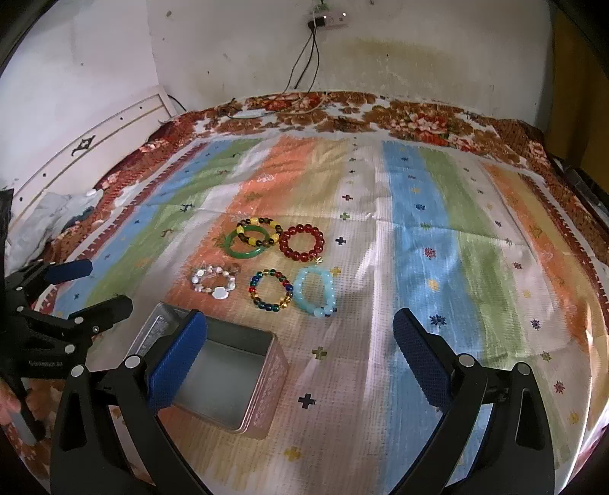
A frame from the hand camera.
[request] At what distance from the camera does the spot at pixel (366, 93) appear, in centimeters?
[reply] It's 81.8 centimeters away.
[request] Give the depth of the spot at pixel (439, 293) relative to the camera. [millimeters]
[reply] 271 millimeters from the camera.
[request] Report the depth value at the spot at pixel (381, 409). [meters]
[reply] Maybe 0.175 meters.
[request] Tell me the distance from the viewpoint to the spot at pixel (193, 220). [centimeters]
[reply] I'd say 42.7 centimeters.
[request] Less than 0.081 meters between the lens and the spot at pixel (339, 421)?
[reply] nope
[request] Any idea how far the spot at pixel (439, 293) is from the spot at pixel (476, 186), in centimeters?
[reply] About 37.4 centimeters.
